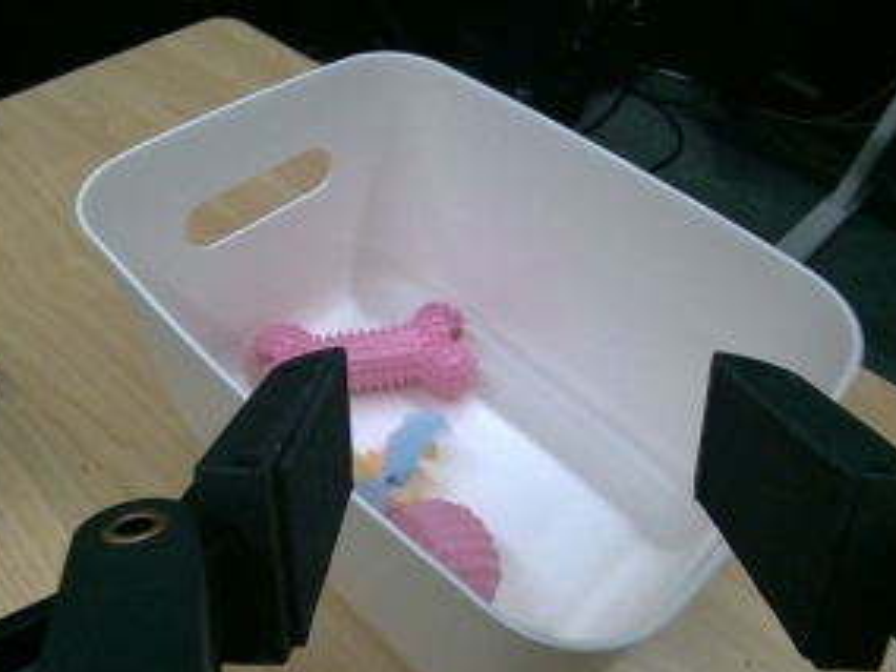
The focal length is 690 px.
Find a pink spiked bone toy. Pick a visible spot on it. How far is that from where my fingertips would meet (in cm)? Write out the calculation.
Where the fingertips would meet: pixel (523, 418), depth ≈ 11.2 cm
Pink spiked bone toy: pixel (408, 354), depth ≈ 36.2 cm
Ahead = object depth - fingertip depth = 36.2 - 11.2 = 25.0 cm
Right of the fingertips ≈ -4.1 cm
Down from the fingertips ≈ -1.9 cm
Straight-line distance = √(ahead² + right² + down²) = √(25.0² + (-4.1)² + (-1.9)²) = 25.4 cm
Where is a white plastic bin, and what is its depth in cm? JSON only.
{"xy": [471, 212], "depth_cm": 36.5}
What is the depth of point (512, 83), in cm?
154.2
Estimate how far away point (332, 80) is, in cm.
31.8
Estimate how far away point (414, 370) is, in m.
0.37
